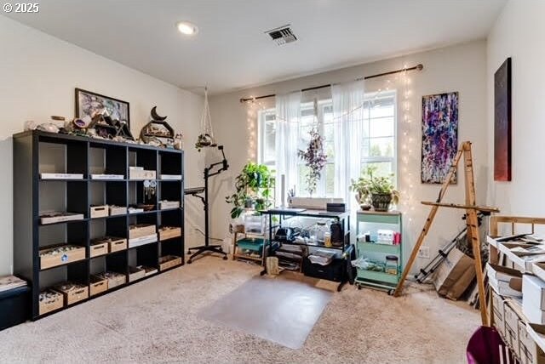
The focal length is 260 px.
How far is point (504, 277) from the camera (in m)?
1.197
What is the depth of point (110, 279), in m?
2.799
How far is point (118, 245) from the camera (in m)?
2.812
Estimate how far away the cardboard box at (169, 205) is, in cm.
337.6
